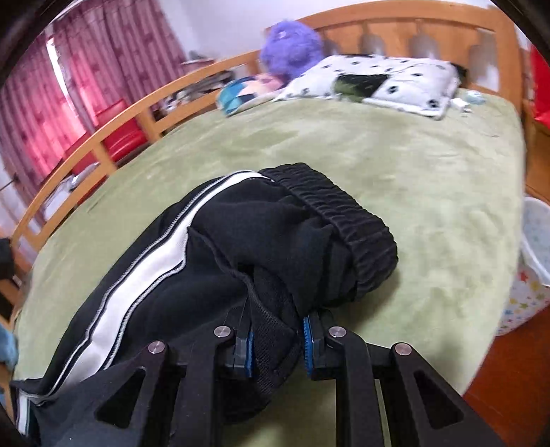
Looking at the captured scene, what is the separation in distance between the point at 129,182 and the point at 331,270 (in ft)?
2.610

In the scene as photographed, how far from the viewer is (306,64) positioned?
2.719 ft

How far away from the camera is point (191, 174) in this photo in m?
0.467

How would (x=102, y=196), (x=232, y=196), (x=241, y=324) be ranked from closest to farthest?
(x=241, y=324), (x=232, y=196), (x=102, y=196)

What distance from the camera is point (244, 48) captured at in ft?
4.261

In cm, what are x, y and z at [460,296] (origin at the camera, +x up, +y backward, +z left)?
(-6.1, -13.0, -16.2)

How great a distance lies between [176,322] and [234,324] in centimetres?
6.1

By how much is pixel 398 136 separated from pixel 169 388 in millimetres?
441

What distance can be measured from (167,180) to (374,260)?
1.728 ft

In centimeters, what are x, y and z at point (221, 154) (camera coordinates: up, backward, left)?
(16.5, -49.0, 12.7)

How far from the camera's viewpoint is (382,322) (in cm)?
14.4

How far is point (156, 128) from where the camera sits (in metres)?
0.884

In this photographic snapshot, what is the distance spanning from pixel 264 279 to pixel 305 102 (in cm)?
71.0

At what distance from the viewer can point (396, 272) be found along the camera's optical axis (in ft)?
0.556

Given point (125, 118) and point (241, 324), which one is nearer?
point (241, 324)

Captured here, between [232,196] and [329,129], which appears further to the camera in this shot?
[329,129]

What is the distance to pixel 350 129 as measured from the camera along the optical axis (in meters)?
0.400

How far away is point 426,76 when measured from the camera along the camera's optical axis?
0.373m

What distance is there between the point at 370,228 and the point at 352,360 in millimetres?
82

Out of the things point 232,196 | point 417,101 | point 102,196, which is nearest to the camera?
point 232,196

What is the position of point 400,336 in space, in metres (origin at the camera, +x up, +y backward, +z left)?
(-0.086, -0.131, -0.096)

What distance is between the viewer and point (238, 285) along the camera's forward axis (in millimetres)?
116

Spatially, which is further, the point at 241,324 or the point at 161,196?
the point at 161,196
